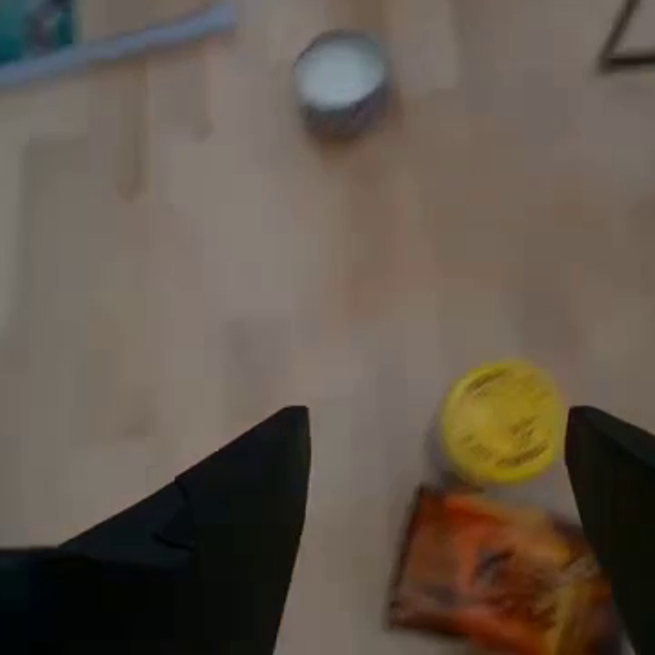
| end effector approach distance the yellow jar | 4.2 in. |
